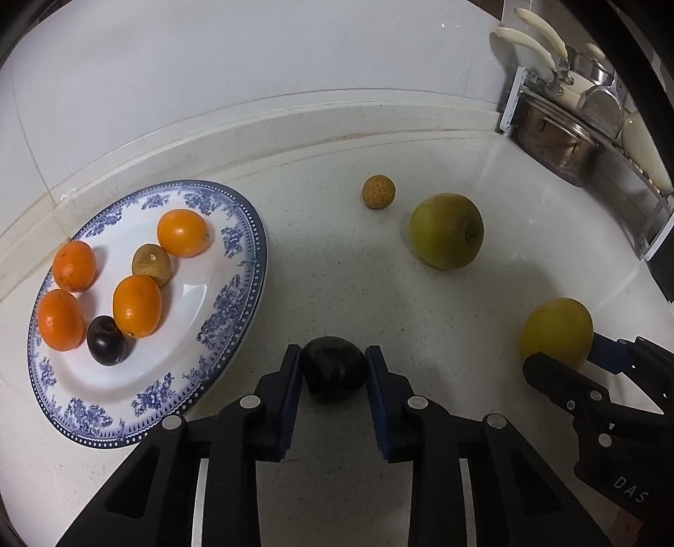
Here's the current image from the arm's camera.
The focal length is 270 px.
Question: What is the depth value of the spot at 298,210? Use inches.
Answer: around 7.7 in

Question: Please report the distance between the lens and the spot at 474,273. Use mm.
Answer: around 166 mm

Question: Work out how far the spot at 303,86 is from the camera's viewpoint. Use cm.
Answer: around 22.8 cm

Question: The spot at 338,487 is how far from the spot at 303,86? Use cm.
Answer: around 32.4 cm

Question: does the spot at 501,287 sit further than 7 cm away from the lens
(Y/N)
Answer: Y

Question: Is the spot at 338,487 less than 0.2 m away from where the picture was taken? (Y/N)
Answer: Y

